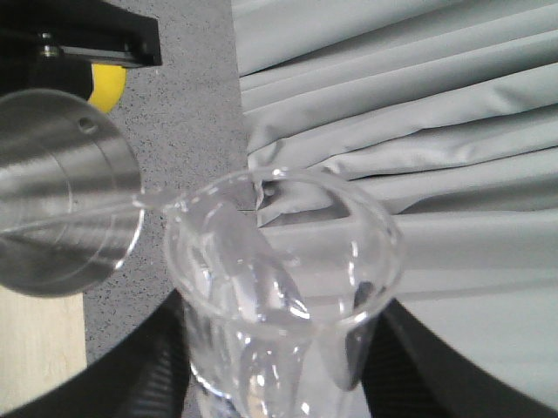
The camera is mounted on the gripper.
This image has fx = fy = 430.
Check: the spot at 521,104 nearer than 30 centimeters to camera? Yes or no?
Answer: no
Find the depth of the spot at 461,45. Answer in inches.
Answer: 20.5 inches
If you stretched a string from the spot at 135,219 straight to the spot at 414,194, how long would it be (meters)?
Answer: 0.470 meters
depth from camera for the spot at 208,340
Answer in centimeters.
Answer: 11.4 centimeters
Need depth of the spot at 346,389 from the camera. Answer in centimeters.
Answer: 12.6 centimeters
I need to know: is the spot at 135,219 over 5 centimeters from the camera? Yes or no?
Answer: yes
